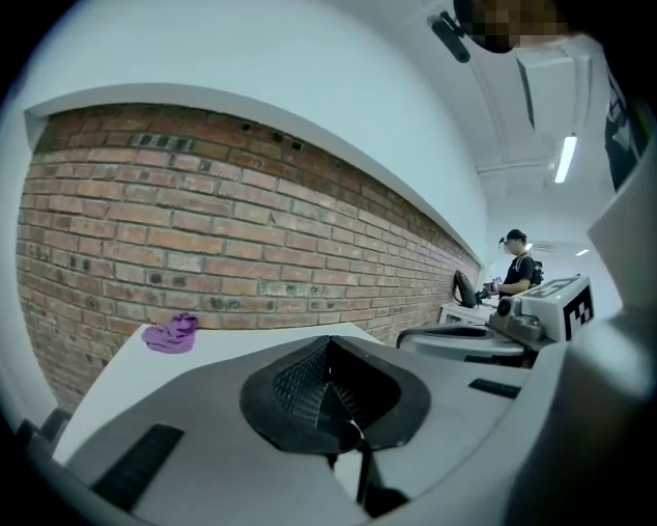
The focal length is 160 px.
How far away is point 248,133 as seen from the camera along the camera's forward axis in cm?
39.5

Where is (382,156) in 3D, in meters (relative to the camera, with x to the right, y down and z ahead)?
(0.215, -0.420, 0.526)

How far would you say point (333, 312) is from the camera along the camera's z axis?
2.168ft

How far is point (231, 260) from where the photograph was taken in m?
0.434

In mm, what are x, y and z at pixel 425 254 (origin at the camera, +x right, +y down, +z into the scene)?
(728, -62, 1067)

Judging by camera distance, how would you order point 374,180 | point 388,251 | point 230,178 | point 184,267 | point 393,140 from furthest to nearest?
point 388,251 → point 374,180 → point 393,140 → point 230,178 → point 184,267

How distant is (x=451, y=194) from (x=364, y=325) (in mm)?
1162

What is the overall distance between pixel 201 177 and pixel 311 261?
461mm

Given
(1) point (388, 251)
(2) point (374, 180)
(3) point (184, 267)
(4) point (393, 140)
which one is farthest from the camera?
(1) point (388, 251)

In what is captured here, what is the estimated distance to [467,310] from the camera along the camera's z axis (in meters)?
1.278

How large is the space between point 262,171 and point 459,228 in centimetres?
152.8

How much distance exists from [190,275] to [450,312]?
6.418 feet

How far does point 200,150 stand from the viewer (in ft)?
1.087

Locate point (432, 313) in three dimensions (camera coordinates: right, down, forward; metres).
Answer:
(1.001, 0.490, 1.308)

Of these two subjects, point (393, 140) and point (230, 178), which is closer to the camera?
point (230, 178)

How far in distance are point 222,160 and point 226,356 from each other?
566 millimetres

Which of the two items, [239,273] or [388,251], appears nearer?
[239,273]

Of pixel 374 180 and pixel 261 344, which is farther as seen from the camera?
pixel 374 180

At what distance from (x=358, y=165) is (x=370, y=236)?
1.057 feet

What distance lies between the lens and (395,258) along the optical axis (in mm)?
858

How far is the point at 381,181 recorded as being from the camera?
2.142ft

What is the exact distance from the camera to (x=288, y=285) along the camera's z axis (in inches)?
21.38

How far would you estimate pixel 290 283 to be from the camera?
0.546 m
